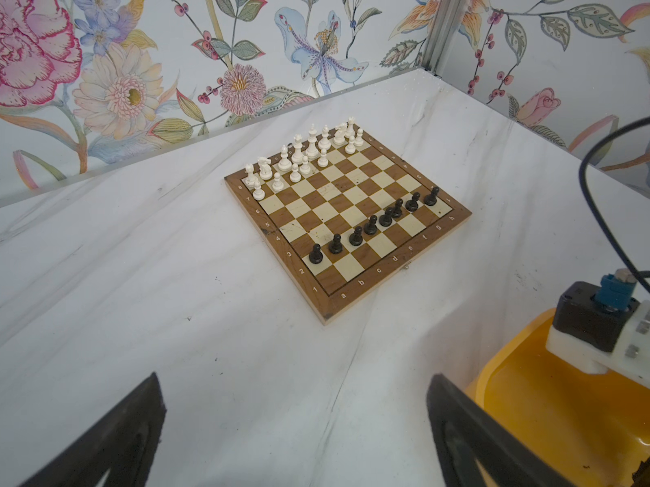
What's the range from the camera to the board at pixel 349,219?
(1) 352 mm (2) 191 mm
1
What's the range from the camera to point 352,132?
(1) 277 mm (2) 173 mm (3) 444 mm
3
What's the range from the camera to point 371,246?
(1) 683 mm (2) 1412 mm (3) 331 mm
3
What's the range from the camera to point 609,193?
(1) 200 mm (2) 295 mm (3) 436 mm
3
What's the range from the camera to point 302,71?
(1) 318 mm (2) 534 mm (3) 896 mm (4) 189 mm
2
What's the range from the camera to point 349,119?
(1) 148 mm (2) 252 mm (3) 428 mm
3
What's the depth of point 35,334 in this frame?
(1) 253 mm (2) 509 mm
1
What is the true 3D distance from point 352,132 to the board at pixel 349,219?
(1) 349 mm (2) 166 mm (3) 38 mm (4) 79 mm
2
